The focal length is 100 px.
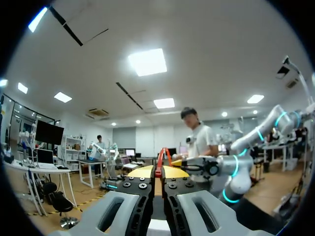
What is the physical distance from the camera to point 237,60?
1400mm

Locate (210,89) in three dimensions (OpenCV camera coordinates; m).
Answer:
(1.427, -0.897, 2.584)

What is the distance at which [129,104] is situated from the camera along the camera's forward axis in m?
3.343

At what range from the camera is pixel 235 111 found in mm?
3945

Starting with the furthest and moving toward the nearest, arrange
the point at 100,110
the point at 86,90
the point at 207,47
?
the point at 100,110 → the point at 86,90 → the point at 207,47

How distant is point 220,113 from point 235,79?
2412mm

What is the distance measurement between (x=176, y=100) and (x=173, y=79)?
1.109m

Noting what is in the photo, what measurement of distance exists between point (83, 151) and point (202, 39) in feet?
17.735

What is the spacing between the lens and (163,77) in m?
2.135

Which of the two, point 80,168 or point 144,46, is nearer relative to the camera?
point 144,46

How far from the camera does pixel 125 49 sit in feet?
4.356

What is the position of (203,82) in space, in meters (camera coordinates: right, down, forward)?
(1.063, -0.961, 2.299)

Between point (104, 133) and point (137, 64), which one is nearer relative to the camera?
point (137, 64)

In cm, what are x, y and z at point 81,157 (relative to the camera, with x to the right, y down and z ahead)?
(-346.1, 160.9, 343.4)

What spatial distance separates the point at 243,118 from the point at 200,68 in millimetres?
4896

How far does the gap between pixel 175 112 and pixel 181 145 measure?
5.858 feet

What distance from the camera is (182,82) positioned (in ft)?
7.662

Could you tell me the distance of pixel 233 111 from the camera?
154.86 inches

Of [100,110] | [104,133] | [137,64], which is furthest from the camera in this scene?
[104,133]

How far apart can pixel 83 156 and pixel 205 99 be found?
545.0cm

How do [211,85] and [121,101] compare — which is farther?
[121,101]

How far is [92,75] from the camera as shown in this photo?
5.761ft

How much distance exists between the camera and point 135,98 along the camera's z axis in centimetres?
300.7
